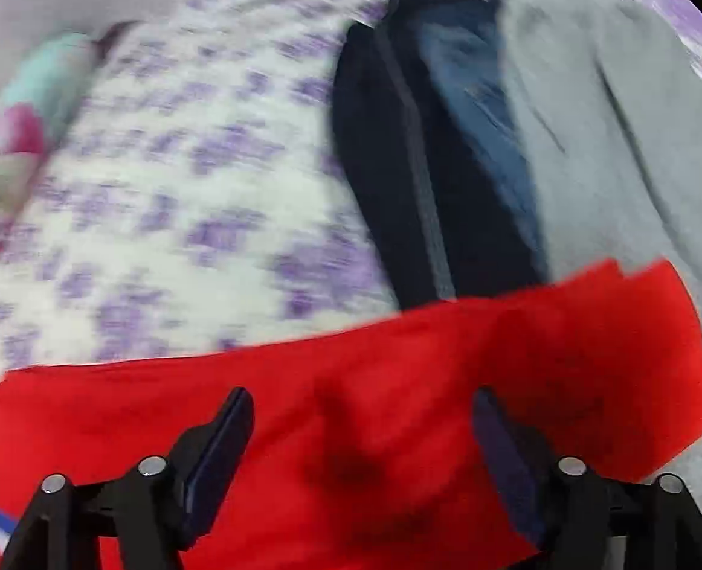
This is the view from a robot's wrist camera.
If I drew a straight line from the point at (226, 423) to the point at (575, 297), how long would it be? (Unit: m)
roughly 0.141 metres

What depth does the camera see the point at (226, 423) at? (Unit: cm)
roughly 9.6 centimetres

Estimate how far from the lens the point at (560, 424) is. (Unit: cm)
roughly 12.3 centimetres

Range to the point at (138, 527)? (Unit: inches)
roughly 2.0 inches

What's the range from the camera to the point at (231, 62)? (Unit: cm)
roughly 36.4 centimetres

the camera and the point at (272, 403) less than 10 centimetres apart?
no

